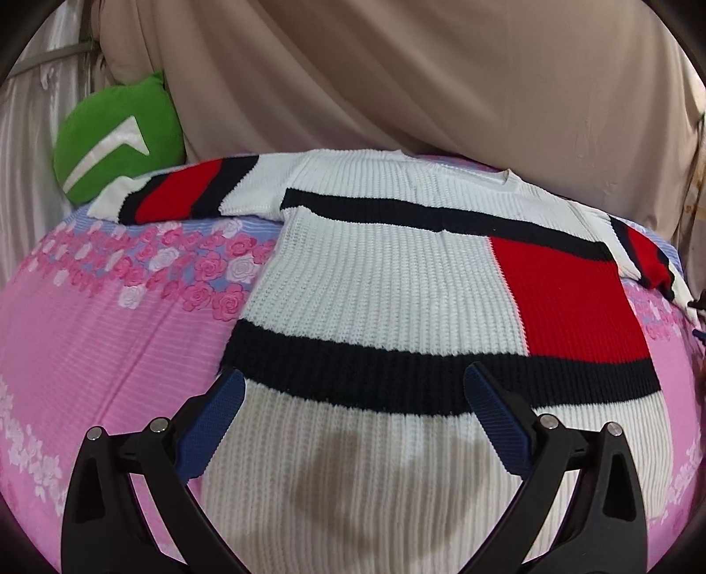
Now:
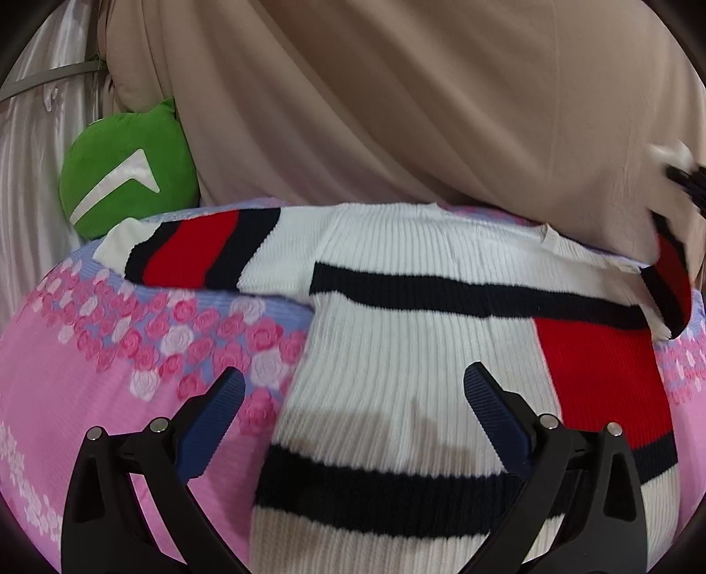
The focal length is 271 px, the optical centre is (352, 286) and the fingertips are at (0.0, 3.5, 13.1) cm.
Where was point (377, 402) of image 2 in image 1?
[336, 286]
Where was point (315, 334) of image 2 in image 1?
[283, 238]
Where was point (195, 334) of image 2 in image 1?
[180, 252]
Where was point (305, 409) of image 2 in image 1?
[270, 291]
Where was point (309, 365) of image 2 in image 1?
[277, 259]
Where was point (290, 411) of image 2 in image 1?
[256, 293]
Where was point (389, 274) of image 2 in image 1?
[352, 197]
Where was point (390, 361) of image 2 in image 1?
[349, 258]
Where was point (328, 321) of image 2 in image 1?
[295, 227]
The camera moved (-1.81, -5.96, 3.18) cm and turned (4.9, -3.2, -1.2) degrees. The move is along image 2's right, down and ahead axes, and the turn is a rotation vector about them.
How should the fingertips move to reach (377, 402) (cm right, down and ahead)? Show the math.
Same point in image 1: (336, 286)
Lens distortion: too large to triangulate
Estimated depth ≈ 16.9 cm
Right of the camera ≈ 1.7 cm
Down from the camera ≈ 7.7 cm
Offset = (right, down, depth) − fingertips = (1.7, 7.7, 16.9) − (0.0, 3.5, 13.1) = (1.7, 4.2, 3.8) cm
Between the fingers? no
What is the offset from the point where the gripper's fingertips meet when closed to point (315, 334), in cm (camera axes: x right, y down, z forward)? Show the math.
Same point in image 1: (283, 238)
Lens distortion: small
Without the rotation = (283, 238) rotated by (-4.9, 3.2, 1.2) degrees = (300, 261)
Disparity in y = 261 − 334 = -73 px
Pixels from centre = 261 − 286 = -25 px
Depth = (focal length × move down − pixels from centre × move ahead) ÷ disparity = (271 × (-5.96) − (-25) × 3.18) ÷ (-73) = (-1615.16 − (-79.5)) ÷ (-73) = -1535.66 ÷ (-73) = 21.0 cm
Right of the camera = (x − centre x) × depth ÷ focal length = (315 − 352) × 21.0 ÷ 271 = -2.9 cm
Down from the camera = (y − centre y) × depth ÷ focal length = (334 − 286) × 21.0 ÷ 271 = 3.7 cm
Offset = (right, down, depth) − fingertips = (-2.9, 3.7, 21.0) − (0.0, 3.5, 13.1) = (-2.9, 0.2, 7.9) cm
Between the fingers? no
